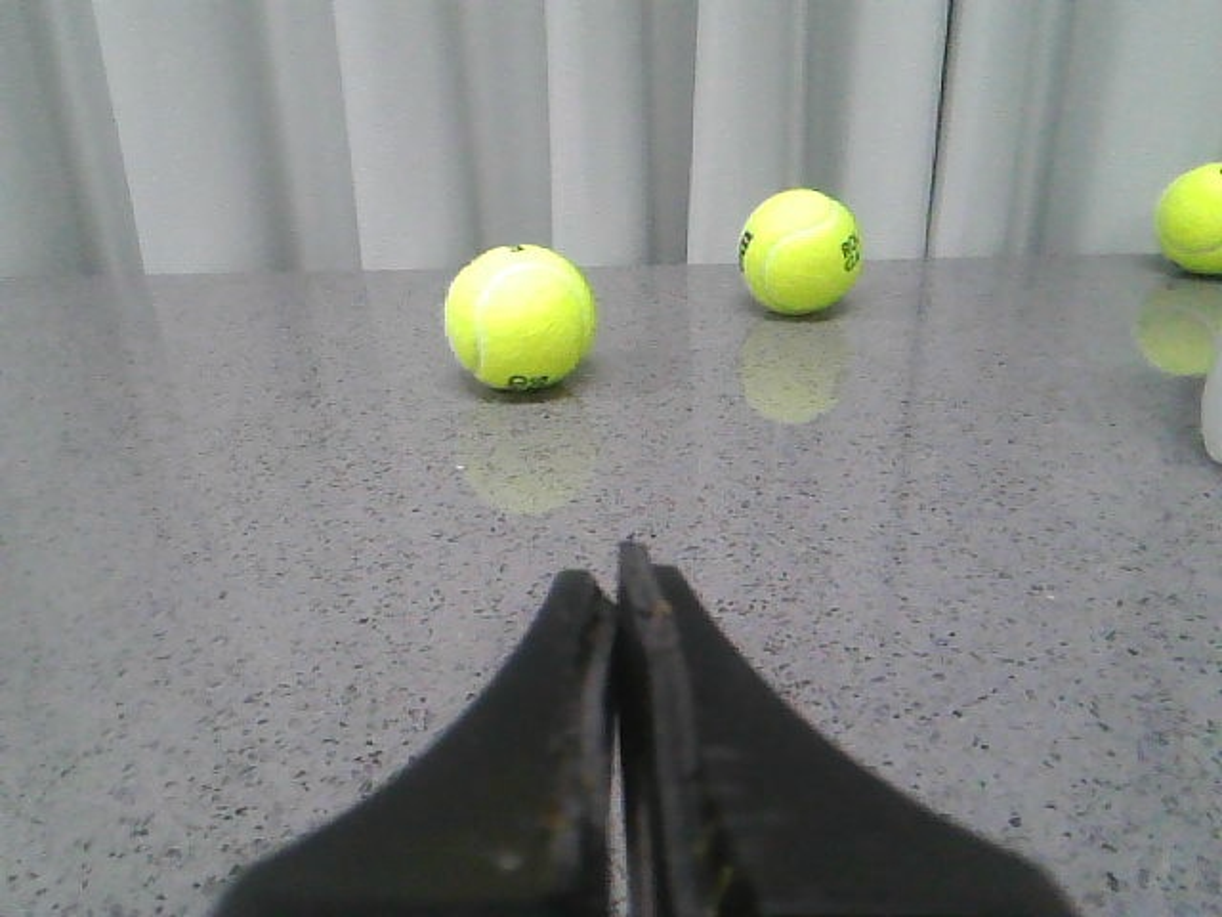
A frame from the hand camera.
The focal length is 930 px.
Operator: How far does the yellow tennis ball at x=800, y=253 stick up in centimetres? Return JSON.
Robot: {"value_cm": 6.2}
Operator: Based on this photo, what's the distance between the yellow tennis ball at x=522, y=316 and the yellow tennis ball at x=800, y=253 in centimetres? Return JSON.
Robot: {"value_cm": 17.4}
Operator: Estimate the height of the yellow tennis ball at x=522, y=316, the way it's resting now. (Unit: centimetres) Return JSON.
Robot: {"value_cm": 6.4}
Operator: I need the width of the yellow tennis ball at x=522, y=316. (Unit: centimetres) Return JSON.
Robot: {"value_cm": 6.8}
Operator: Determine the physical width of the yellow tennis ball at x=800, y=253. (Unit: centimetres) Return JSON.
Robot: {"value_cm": 6.6}
